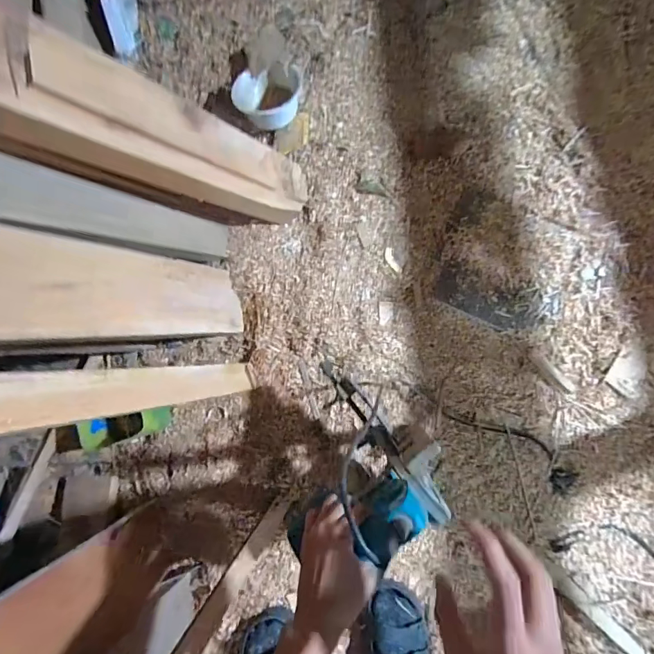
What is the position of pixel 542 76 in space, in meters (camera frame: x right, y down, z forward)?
(0.443, -0.514, 0.874)

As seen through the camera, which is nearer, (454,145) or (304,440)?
(304,440)

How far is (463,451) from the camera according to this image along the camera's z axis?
79.2 centimetres

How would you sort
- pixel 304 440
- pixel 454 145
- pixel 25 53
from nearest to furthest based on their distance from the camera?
pixel 25 53 < pixel 304 440 < pixel 454 145

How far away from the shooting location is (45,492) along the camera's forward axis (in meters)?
0.83

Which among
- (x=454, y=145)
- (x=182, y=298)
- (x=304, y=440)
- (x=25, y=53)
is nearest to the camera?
(x=25, y=53)

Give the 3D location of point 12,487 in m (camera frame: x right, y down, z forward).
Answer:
(-0.606, 0.309, 0.819)

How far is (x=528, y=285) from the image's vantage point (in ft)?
2.68

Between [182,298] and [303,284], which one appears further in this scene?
[303,284]

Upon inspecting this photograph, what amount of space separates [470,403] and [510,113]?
0.59 meters

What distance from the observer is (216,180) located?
64.8 centimetres

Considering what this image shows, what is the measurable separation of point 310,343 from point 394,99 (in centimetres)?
52.7

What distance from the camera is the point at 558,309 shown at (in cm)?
81.7

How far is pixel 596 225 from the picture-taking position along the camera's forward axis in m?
0.82

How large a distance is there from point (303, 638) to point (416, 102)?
906 mm

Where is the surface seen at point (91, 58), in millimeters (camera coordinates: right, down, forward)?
(-259, -295, 468)

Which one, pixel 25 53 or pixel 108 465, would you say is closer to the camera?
pixel 25 53

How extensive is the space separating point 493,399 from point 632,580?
406mm

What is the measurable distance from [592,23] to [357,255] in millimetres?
663

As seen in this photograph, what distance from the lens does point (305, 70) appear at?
2.845 ft

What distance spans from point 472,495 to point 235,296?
0.57 meters

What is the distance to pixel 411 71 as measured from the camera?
2.877 feet

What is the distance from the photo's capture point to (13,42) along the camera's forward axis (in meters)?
0.42
